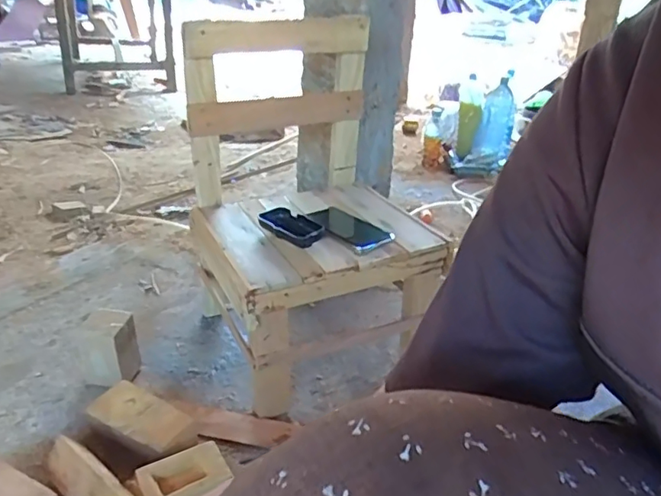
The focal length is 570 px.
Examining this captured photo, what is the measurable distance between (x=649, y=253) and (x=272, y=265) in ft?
1.979

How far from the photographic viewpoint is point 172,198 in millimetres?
1610

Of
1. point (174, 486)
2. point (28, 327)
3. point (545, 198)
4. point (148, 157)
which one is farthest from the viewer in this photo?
point (148, 157)

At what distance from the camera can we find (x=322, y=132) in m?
1.141

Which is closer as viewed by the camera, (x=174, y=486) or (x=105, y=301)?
(x=174, y=486)

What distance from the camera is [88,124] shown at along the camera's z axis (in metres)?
2.614

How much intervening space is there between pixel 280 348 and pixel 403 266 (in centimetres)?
21.2

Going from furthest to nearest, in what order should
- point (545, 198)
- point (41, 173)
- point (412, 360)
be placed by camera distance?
point (41, 173), point (412, 360), point (545, 198)

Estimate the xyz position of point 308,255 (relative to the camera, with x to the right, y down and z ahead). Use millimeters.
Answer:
(-31, 10, 799)

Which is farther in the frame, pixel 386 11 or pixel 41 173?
pixel 41 173

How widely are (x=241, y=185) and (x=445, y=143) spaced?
0.760 m

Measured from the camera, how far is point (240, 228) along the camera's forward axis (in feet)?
2.922

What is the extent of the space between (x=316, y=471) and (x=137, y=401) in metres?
0.714

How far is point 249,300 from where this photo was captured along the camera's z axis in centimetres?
72.0

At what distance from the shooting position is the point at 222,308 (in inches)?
41.71

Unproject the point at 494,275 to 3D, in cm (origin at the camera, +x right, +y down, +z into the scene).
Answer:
(8.4, 1.4, 29.0)

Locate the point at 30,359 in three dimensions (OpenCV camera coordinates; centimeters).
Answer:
(-50.0, 18.5, 94.3)

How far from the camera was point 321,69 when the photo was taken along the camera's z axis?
1085 millimetres

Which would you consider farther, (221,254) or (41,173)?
(41,173)

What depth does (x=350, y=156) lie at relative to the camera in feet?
3.427

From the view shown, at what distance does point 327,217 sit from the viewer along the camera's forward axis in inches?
37.30

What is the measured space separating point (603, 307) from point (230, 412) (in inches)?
27.44

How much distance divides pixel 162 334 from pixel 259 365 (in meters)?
0.305
